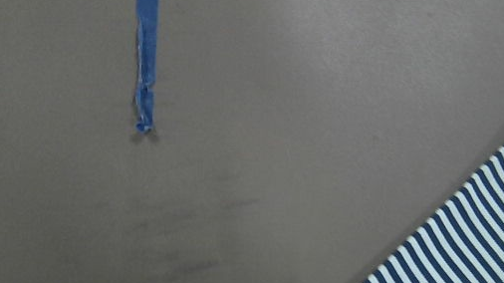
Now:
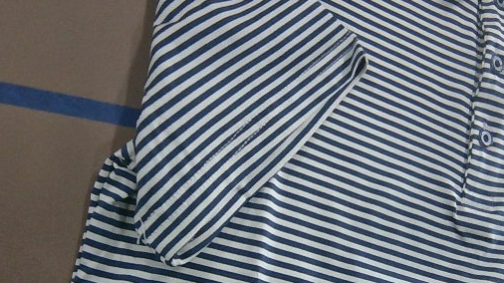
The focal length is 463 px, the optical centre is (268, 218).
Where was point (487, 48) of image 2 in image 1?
out of view
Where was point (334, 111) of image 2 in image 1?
out of view
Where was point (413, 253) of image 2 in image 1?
out of view
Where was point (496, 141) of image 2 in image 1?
out of view
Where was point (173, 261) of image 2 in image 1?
out of view
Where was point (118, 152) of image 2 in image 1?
out of view
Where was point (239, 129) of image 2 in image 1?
out of view
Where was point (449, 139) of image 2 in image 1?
out of view
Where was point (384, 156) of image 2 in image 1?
out of view
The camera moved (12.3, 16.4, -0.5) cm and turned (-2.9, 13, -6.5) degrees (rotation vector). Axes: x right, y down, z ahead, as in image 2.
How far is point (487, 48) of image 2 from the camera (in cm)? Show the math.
Match in image 1: out of view, so can't triangulate
Estimated depth ≈ 30.3 cm
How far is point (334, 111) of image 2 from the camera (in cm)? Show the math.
Match in image 1: out of view, so can't triangulate
Estimated depth ≈ 26.7 cm
